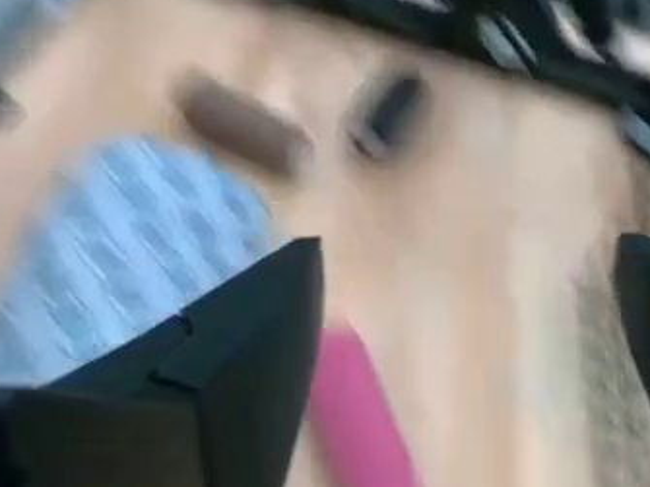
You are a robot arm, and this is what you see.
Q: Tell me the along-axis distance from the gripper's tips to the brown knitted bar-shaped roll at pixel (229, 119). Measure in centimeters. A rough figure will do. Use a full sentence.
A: The fingertips would draw even with the brown knitted bar-shaped roll at pixel (229, 119) after a forward move of 35 cm.
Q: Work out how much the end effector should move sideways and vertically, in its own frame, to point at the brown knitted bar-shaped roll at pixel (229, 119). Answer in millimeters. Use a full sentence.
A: Aligning the claw with the brown knitted bar-shaped roll at pixel (229, 119) in the gripper's own frame takes 142 mm left and 82 mm down.
